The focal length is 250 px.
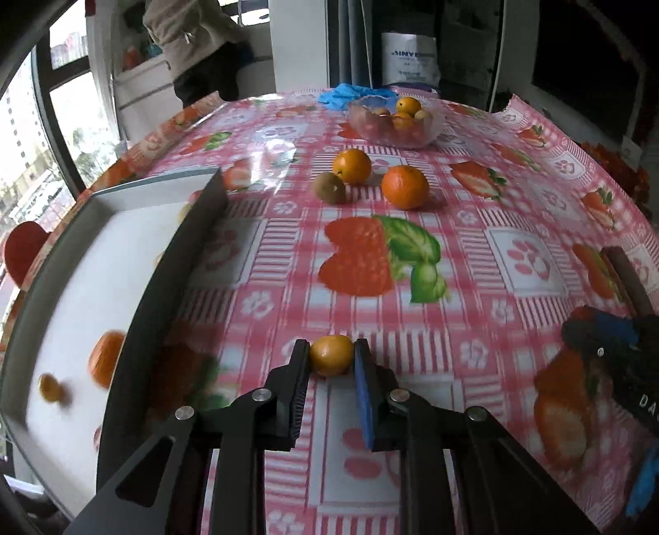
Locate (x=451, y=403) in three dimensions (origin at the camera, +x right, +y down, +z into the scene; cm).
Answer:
(6.1, 6.2, 10.9)

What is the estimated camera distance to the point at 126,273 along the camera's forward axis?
0.527ft

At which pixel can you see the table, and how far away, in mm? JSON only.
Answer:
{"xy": [473, 264], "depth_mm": 163}

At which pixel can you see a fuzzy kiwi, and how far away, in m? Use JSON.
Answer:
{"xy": [329, 187], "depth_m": 0.189}

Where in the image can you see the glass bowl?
(396,124)

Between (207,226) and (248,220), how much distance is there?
3.4 centimetres

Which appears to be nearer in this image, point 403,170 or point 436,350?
point 436,350

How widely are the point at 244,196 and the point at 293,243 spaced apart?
85 mm

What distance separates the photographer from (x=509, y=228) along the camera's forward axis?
18.5 centimetres

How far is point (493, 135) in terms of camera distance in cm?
35.0

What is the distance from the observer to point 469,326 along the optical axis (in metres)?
0.13

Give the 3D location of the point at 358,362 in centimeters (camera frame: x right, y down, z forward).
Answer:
(1.0, 3.2, 9.8)

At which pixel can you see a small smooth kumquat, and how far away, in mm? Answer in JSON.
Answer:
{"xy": [332, 355], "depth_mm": 105}

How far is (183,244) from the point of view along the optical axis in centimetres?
15.0

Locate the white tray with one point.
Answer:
(103, 255)

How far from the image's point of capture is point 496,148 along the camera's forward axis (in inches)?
12.12

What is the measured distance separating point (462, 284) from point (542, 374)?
0.271ft

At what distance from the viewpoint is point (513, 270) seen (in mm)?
158

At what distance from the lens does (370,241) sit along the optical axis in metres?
0.18

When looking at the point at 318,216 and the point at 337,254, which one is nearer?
the point at 337,254

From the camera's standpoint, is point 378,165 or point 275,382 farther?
point 378,165
